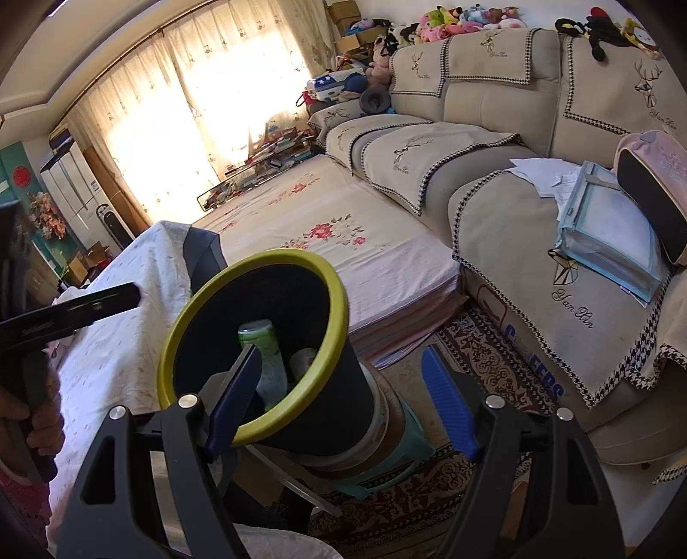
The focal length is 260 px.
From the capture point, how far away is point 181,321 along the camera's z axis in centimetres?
29.0

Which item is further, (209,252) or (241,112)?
(241,112)

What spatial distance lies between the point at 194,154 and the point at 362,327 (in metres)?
2.595

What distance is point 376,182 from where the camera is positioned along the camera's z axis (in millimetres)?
1169

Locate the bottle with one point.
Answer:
(264, 344)

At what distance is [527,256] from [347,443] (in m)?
0.510

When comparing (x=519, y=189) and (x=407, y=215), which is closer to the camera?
(x=519, y=189)

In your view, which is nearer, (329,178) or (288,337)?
(288,337)

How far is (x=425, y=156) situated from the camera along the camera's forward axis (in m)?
0.828

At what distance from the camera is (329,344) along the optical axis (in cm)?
19.3

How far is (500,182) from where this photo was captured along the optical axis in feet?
1.919

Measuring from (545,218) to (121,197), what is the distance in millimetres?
3321

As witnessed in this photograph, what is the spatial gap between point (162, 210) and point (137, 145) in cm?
82.4

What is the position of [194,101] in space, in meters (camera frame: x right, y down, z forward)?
(-1.478, -1.808, 1.891)

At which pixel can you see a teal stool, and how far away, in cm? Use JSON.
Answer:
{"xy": [408, 447], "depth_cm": 45.6}

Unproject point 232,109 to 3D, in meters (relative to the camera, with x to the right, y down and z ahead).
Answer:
(-1.103, -1.734, 2.094)

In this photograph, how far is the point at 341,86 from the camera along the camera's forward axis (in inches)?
68.05

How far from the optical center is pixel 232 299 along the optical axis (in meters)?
0.335

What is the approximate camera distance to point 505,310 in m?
0.646

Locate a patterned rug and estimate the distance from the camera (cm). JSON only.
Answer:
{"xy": [485, 357], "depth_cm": 76.1}
